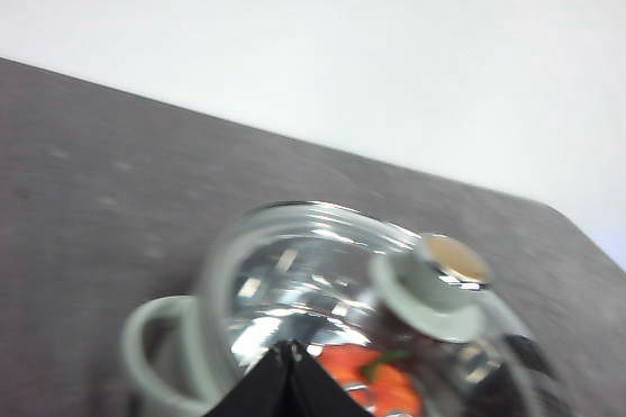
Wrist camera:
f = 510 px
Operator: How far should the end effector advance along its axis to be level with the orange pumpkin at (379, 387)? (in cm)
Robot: 16.3
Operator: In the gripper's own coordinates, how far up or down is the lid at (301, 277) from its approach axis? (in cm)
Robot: down by 7.5
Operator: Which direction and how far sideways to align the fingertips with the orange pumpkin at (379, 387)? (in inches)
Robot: right by 2.3
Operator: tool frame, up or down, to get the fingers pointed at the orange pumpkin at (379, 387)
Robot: down
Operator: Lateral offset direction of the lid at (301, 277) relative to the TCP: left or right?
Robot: right
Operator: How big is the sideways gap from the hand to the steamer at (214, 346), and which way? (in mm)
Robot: left by 35
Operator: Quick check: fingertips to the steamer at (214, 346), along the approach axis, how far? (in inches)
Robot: 3.9
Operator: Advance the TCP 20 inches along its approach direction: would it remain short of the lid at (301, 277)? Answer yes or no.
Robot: No.
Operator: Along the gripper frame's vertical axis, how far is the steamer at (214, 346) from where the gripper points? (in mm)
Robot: down by 56
